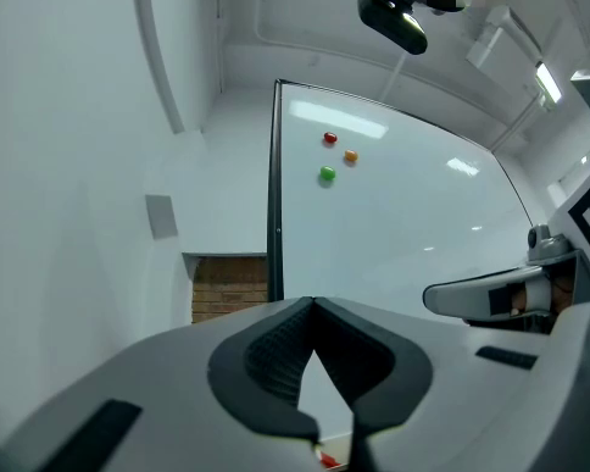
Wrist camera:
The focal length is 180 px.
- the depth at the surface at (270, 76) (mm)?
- 1381 millimetres
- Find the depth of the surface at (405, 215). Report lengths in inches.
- 12.0 inches
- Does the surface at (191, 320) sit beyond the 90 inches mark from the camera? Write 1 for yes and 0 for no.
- 0
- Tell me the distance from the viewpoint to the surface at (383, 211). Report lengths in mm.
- 299 millimetres
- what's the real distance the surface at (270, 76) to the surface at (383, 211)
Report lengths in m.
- 1.884 metres
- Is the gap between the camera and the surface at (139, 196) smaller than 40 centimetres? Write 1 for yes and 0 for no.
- 0
